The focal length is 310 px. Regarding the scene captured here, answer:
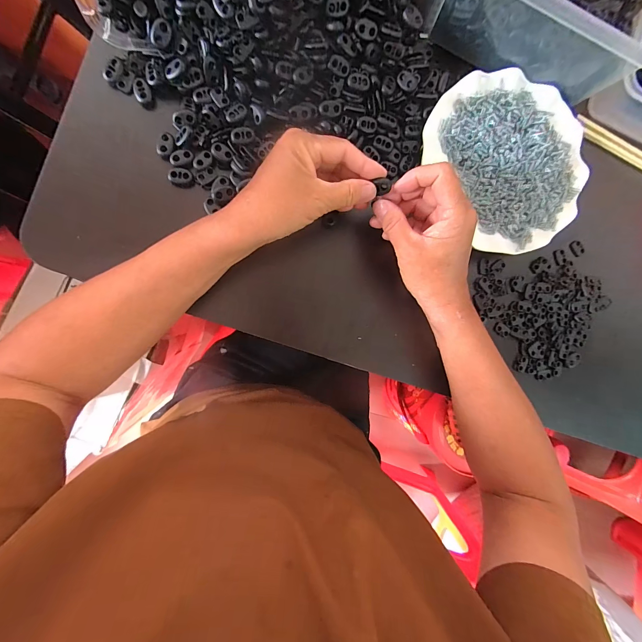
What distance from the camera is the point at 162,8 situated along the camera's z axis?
25.6 cm

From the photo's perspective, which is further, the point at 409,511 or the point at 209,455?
the point at 409,511

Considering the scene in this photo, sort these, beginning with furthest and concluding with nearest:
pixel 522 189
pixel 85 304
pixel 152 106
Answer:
1. pixel 522 189
2. pixel 152 106
3. pixel 85 304

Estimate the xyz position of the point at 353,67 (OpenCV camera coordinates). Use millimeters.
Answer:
(31, -235, 289)

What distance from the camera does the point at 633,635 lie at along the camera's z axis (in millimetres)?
573

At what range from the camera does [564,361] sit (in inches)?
14.10

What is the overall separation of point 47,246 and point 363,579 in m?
0.360

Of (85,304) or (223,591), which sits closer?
(223,591)

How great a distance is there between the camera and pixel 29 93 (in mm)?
413

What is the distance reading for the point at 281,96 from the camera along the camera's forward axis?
0.940 ft

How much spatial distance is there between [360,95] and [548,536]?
16.68 inches

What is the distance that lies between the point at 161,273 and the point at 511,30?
393 mm

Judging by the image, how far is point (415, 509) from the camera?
0.301m

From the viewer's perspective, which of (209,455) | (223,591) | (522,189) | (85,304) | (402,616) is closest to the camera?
(223,591)

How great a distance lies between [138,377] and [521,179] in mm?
643

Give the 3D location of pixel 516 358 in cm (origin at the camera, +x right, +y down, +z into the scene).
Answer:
(22.2, 4.3, 35.3)

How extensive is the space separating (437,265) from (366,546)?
22.5cm

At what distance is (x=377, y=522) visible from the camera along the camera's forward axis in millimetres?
263

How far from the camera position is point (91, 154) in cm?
28.5

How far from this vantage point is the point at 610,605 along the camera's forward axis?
635 millimetres

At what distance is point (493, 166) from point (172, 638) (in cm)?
43.9

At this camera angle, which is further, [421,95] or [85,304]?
[421,95]

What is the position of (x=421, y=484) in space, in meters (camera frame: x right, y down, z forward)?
(0.332, 0.537, 1.025)
